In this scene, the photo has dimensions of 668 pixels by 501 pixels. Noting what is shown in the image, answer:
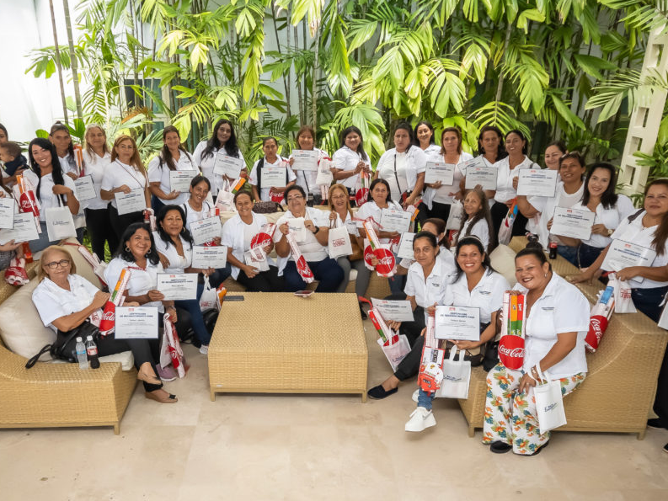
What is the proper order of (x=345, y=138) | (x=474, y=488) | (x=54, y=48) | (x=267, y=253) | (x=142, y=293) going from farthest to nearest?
(x=54, y=48)
(x=345, y=138)
(x=267, y=253)
(x=142, y=293)
(x=474, y=488)

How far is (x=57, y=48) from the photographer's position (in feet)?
20.2

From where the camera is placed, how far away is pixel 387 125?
680 centimetres

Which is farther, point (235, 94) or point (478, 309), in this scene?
point (235, 94)

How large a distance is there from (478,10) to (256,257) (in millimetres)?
3228

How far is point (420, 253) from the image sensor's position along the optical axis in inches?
131

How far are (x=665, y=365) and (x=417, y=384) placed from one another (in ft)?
4.42

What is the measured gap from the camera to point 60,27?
774cm

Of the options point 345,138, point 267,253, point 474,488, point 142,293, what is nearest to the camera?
point 474,488

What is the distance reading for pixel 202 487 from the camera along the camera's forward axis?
2.66m

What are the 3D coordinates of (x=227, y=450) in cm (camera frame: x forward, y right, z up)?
(292, -57, -106)

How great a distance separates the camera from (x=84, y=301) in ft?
10.2

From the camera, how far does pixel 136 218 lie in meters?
4.46

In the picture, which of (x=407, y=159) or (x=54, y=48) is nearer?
(x=407, y=159)

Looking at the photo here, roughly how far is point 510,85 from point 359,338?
4030mm

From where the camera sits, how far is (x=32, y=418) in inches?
114

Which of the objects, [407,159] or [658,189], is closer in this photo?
[658,189]

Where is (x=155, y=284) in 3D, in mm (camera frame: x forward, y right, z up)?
(3469, -1137, -214)

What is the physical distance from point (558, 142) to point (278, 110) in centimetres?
369

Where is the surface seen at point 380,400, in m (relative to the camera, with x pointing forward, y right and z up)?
(3.44, 0.27, -0.91)

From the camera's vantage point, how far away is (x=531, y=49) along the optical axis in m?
5.68

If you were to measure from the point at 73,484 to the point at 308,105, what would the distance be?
528cm

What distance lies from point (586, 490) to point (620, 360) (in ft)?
2.17
